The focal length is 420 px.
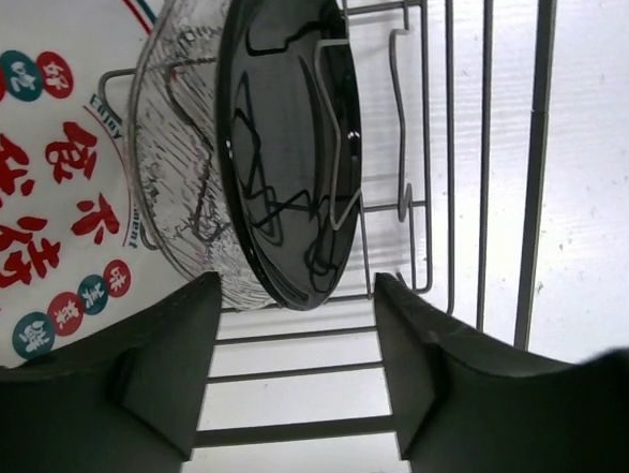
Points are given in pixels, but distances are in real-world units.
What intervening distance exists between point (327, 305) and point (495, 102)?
0.174 m

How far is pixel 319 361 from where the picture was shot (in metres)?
0.328

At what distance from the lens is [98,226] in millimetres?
194

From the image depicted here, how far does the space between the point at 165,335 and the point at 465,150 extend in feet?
0.735

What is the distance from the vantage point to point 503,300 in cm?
30.5

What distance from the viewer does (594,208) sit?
0.910ft

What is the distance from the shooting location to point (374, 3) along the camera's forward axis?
232mm

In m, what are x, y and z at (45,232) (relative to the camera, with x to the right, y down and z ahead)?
(-0.109, -0.002, 0.167)

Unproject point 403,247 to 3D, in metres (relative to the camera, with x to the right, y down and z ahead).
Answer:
(0.061, 0.007, 0.288)

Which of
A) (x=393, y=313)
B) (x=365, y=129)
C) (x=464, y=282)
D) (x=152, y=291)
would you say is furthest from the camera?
(x=464, y=282)

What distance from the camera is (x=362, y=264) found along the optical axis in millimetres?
292

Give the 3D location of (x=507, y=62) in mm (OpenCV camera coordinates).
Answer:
(113, -101, 243)

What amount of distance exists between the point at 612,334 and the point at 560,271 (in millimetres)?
73

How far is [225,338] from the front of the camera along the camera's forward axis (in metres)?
0.320

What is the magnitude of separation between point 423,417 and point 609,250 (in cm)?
27.4

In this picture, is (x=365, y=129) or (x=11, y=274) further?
(x=365, y=129)

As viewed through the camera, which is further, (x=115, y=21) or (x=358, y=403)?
(x=358, y=403)

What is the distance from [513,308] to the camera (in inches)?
12.11

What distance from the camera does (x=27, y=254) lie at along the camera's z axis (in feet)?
0.522

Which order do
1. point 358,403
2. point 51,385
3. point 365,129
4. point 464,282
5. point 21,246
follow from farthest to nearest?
1. point 358,403
2. point 464,282
3. point 365,129
4. point 21,246
5. point 51,385

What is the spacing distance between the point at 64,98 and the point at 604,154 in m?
0.303

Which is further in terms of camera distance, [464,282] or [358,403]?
[358,403]

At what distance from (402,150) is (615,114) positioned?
0.427ft
